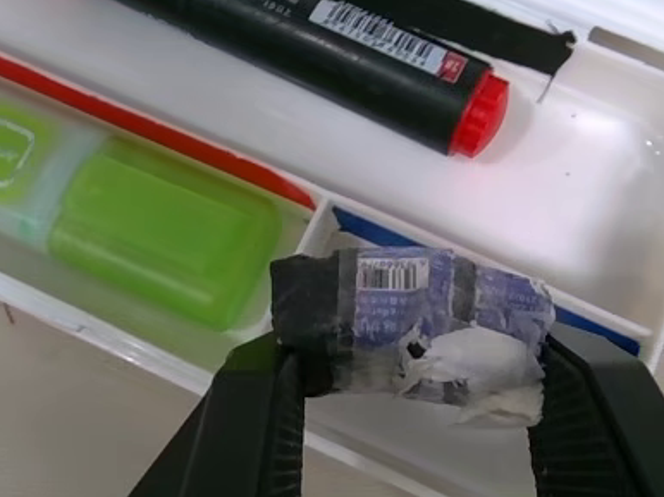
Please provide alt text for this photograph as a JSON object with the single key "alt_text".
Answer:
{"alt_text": "Dark gripper fingers hold a small, worn item with a barcode above a white divided tray containing a black marker with a red end and a bright green object."}
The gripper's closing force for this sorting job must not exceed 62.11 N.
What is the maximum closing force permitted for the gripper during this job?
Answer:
The maximum permitted closing force is 62.11 N.
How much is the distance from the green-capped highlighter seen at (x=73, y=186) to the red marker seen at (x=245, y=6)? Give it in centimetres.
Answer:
Approximately 4.5 cm.
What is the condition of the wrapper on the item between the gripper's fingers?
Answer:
Worn and torn
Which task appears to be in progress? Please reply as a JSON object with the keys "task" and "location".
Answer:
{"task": "picking up or placing a small wrapped item", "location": "white compartment tray"}
